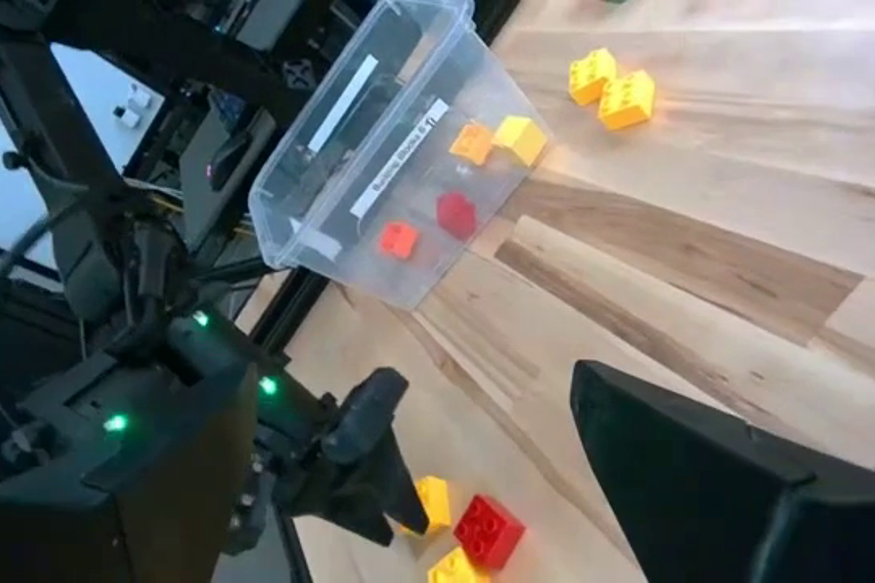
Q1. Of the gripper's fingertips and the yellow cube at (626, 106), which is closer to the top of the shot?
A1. the yellow cube at (626, 106)

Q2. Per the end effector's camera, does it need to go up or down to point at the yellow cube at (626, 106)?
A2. up

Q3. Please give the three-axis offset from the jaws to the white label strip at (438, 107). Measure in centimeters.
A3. right: 3.9; up: 4.6; forward: 32.4

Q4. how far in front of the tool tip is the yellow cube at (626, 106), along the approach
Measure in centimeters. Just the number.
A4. 31.3

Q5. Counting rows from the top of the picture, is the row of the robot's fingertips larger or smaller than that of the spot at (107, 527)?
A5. smaller

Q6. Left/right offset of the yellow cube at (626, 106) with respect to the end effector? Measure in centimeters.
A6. right: 17.6

